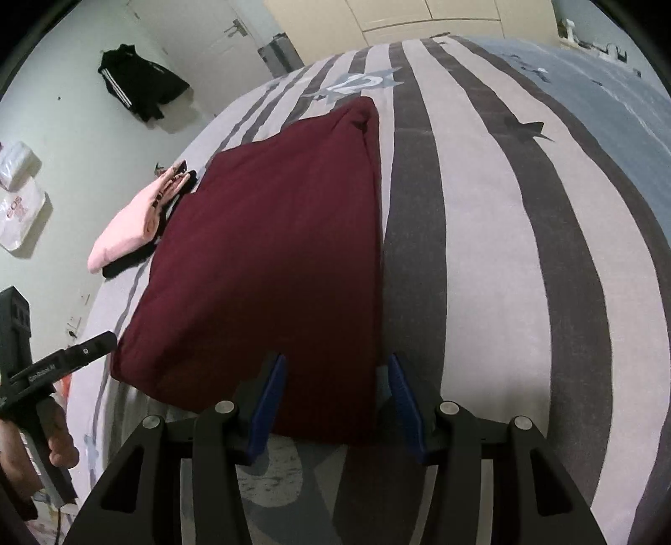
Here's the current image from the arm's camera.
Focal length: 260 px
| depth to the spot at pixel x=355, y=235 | 17.6 cm. |
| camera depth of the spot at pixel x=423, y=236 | 16.6 cm. |
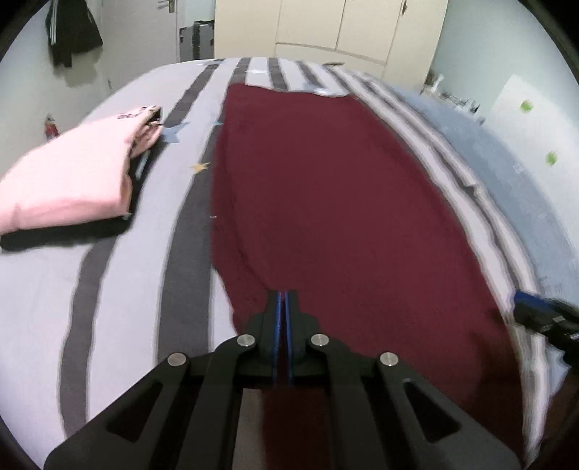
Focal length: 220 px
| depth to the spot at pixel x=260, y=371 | 6.4 cm. |
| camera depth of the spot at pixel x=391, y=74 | 104.6 cm. |
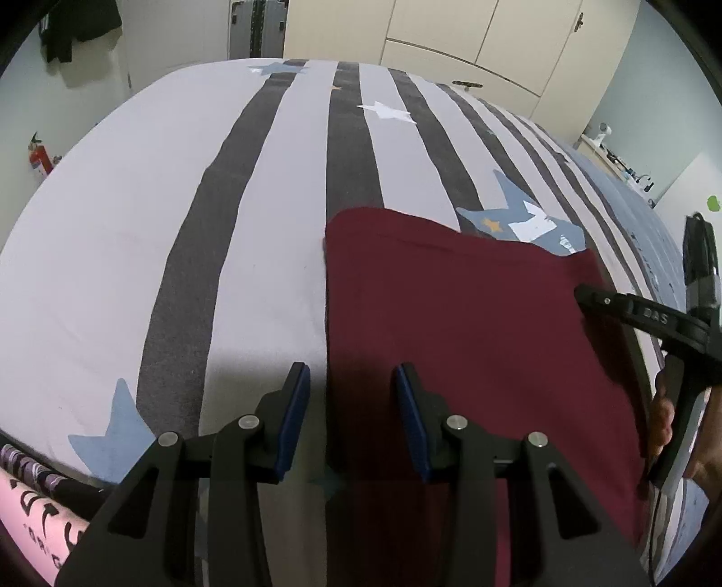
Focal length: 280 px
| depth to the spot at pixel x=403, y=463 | 10.2 cm. |
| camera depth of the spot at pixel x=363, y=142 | 23.4 cm. |
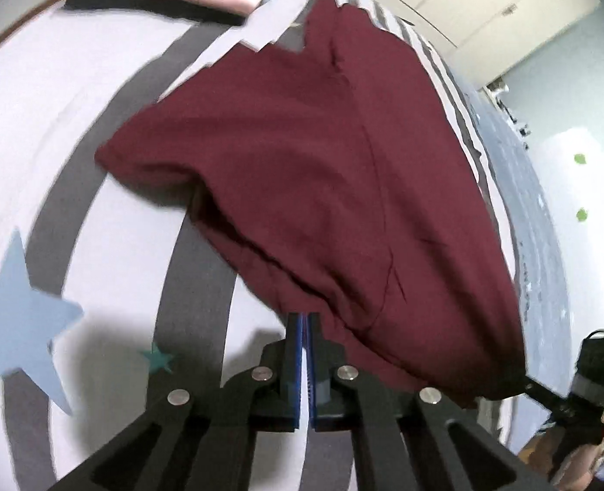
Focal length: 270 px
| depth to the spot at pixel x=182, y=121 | 14.9 cm. |
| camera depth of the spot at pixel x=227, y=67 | 19.1 cm. |
